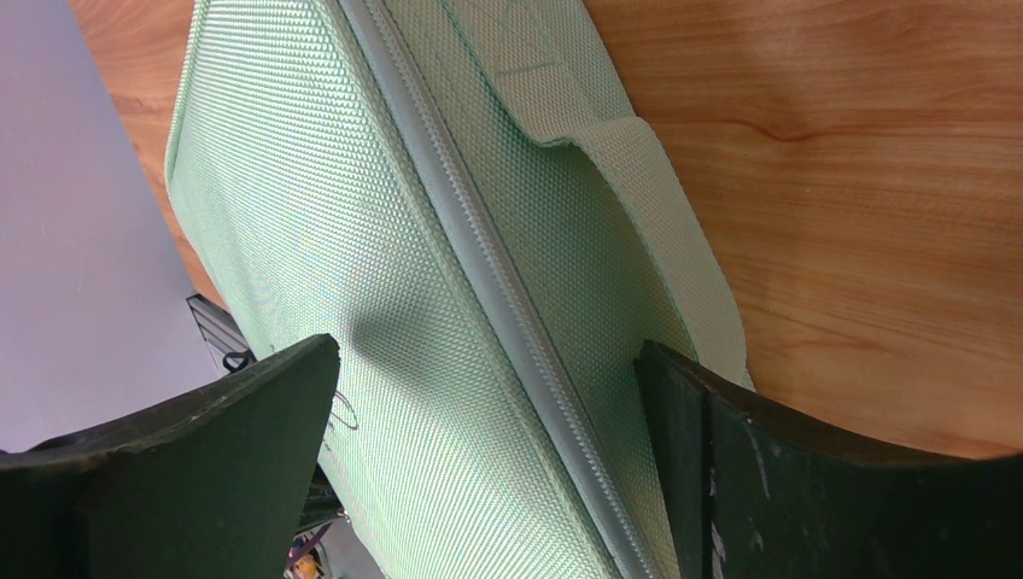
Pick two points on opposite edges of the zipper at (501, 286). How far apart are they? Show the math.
Real size ≈ 1.1 cm
Edges: (477, 298), (519, 278)
Size in pixels = sqrt((519 - 477)^2 + (298 - 278)^2) = 47 px
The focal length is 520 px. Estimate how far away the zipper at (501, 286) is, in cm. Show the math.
Distance = focal length * real size / size in pixels = 520 * 1.1 / 47 = 12.2 cm
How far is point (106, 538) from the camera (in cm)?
6.4
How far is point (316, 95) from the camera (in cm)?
12.8
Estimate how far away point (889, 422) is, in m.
0.160
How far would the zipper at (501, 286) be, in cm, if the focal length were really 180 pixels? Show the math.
Distance = focal length * real size / size in pixels = 180 * 1.1 / 47 = 4.2 cm
